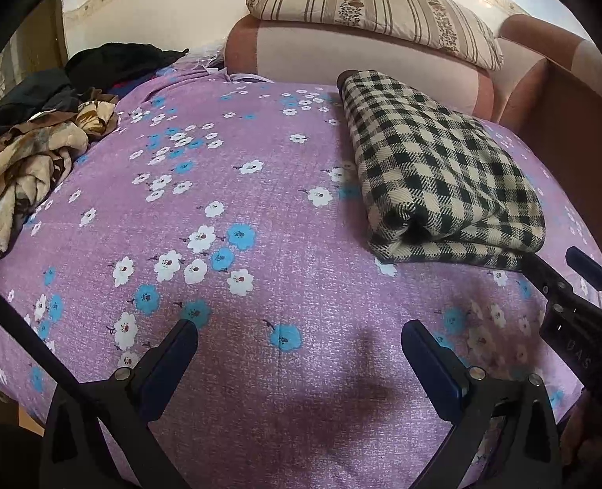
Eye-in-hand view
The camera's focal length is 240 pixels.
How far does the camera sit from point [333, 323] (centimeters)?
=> 14.0 cm
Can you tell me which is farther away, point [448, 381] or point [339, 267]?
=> point [339, 267]
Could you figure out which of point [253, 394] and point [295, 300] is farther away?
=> point [295, 300]
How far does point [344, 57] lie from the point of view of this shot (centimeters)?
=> 45.3 cm
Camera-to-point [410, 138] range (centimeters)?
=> 17.5 cm
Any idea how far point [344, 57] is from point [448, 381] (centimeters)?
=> 64.4 cm
